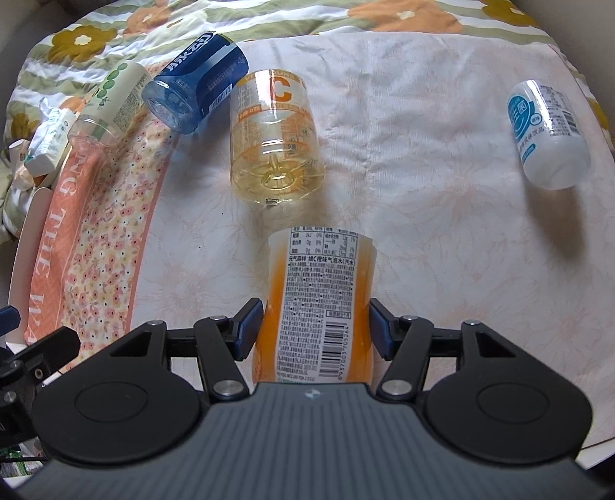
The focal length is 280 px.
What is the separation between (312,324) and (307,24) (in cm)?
70.4

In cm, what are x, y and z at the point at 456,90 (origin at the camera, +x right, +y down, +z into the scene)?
(13.1, -13.3, 21.2)

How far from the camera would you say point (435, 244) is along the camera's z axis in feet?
0.574

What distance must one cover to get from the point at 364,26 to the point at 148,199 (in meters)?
0.594

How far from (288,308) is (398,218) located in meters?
0.108

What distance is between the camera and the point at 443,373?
0.140 metres

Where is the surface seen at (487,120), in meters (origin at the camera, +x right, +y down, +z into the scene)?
(0.151, -0.099, 0.199)

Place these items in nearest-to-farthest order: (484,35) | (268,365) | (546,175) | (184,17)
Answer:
1. (268,365)
2. (546,175)
3. (484,35)
4. (184,17)

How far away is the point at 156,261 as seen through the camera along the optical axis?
0.657 feet

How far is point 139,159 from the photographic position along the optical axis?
23.9 centimetres

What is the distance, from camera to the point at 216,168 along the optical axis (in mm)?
218

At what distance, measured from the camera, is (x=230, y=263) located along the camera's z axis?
19.1 cm

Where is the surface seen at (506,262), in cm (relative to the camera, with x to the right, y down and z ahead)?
(13.3, 1.8, 16.3)

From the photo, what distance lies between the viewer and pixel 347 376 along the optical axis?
3.86 inches

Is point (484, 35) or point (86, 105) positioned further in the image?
point (484, 35)

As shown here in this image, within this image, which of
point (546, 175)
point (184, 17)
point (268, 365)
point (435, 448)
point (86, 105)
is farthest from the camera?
point (184, 17)

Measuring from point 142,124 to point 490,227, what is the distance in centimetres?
34.1

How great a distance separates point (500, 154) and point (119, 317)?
13.26 inches

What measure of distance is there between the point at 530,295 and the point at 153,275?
0.277m

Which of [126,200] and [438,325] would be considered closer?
[438,325]

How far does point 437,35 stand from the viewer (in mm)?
245

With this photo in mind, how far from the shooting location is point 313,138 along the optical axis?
0.167 meters
